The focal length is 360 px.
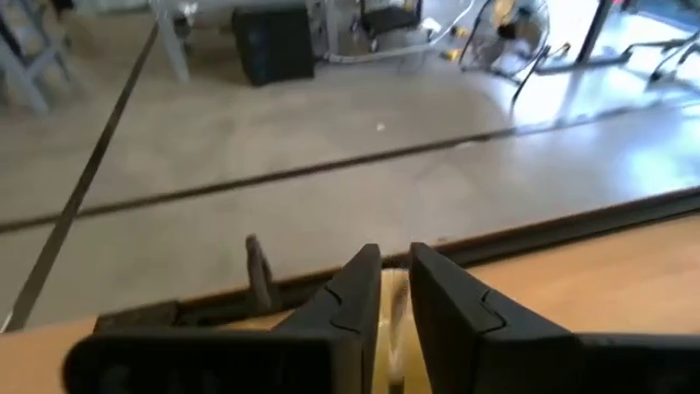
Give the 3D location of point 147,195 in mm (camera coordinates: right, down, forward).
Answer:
(-976, -25, 1666)

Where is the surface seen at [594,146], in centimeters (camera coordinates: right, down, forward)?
(127.6, -28.8, 186.0)

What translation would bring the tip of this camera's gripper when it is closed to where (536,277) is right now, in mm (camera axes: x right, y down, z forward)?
(150, 48, 200)

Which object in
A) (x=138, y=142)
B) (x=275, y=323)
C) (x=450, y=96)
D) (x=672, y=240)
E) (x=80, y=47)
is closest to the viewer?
(x=275, y=323)

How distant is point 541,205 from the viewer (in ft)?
5.080

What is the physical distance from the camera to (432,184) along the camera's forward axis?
5.476 ft

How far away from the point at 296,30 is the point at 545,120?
5.431 feet

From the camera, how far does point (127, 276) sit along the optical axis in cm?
132.6

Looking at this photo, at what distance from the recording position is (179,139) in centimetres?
201.0

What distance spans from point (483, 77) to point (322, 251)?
184.6 cm

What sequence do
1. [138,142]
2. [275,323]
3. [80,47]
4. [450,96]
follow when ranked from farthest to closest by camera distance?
1. [80,47]
2. [450,96]
3. [138,142]
4. [275,323]

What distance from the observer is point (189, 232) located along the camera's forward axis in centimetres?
148.3

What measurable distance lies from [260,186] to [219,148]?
44.6 cm

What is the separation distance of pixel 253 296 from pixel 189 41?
3.024m

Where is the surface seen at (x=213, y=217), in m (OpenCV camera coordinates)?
(-0.609, 0.073, 1.545)

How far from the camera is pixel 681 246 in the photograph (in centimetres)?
33.2

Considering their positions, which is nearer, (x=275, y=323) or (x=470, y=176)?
(x=275, y=323)

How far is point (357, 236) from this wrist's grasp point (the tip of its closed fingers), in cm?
134.2

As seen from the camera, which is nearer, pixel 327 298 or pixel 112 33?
pixel 327 298

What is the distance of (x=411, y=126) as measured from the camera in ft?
6.734

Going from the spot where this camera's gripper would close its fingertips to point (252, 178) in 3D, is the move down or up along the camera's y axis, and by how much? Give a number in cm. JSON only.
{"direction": "up", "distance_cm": 12.5}

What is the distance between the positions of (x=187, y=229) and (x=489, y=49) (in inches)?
83.79

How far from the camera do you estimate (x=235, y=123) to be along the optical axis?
2118 mm

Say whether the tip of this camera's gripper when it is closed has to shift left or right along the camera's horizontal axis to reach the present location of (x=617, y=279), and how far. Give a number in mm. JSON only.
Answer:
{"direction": "right", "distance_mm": 221}

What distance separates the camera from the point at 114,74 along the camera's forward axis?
8.724 feet

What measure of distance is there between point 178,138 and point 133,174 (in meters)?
0.346

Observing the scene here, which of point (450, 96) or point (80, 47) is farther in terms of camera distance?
point (80, 47)
